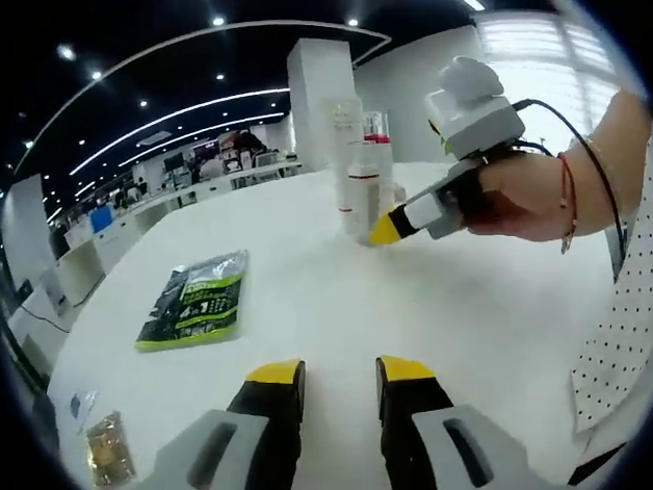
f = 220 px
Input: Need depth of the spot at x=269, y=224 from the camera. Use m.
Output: about 0.383 metres
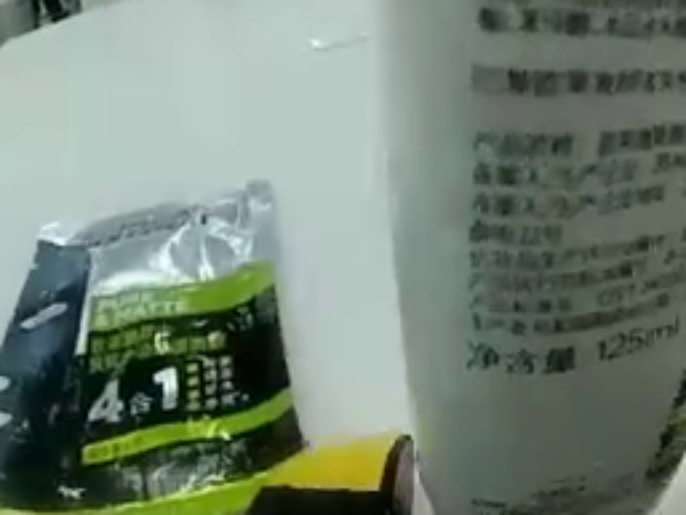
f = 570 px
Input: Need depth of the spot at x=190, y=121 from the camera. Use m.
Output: about 0.336 metres
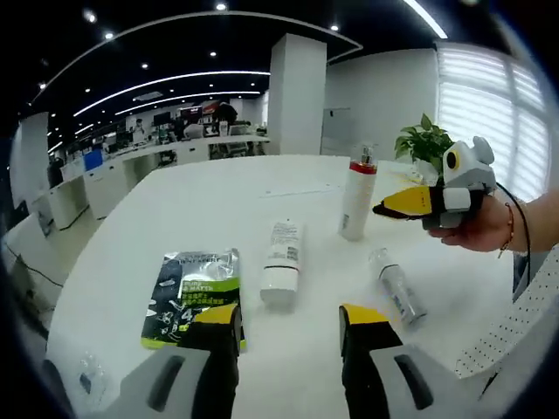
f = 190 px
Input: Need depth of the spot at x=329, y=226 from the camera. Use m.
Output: about 0.349 metres
